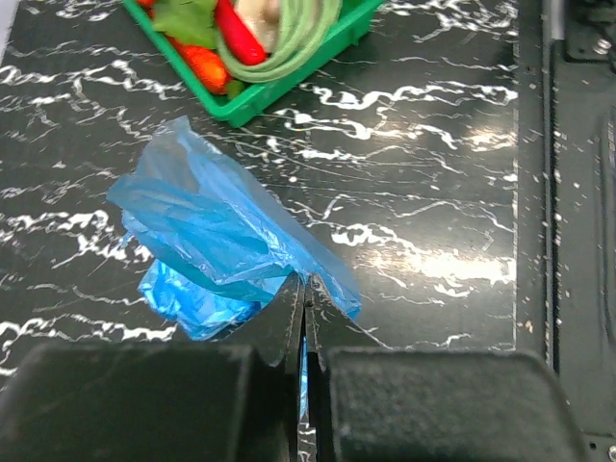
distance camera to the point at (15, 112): 0.515 meters
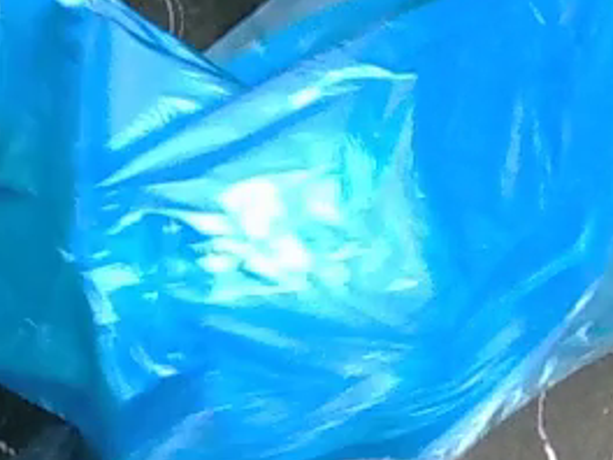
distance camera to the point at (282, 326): 0.122 meters
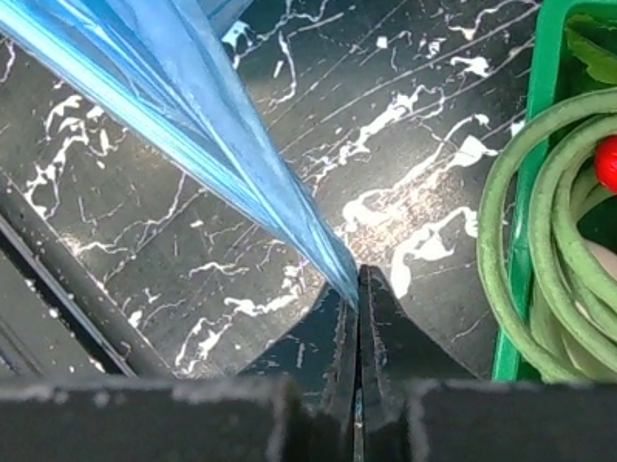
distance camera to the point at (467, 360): 0.369 meters
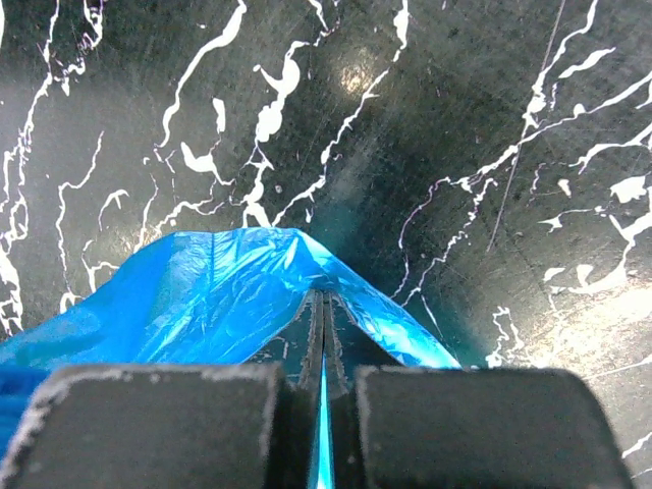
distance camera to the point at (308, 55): 0.125 meters
